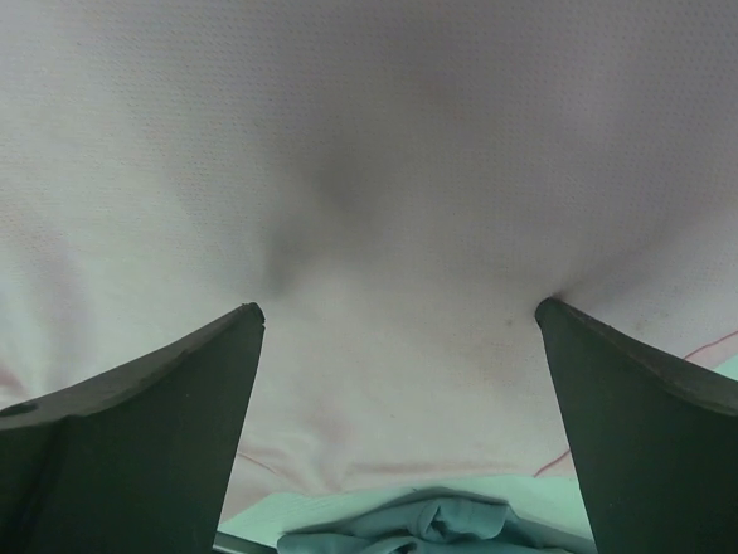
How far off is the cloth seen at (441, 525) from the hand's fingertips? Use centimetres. 17.5
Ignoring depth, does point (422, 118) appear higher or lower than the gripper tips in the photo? higher
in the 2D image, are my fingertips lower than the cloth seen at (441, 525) no
